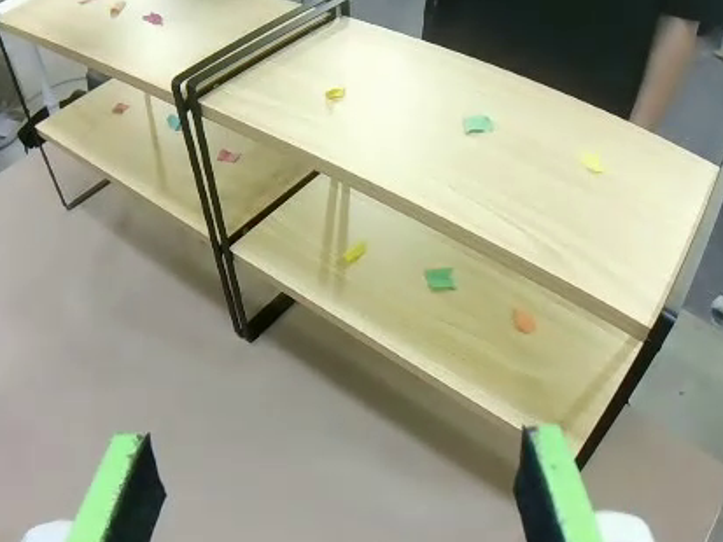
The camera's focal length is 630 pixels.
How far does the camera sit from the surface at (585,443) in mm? It's about 456 millimetres away.
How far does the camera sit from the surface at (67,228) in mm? It's about 892 millimetres away.
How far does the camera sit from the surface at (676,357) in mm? It's about 1449 millimetres away.
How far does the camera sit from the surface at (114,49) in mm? It's about 576 millimetres away.
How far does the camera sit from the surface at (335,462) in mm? It's about 650 millimetres away.
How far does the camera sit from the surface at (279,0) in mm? It's about 624 millimetres away.
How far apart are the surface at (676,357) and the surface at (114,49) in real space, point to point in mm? 1426 millimetres or so.
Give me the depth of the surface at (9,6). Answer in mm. About 680 millimetres.
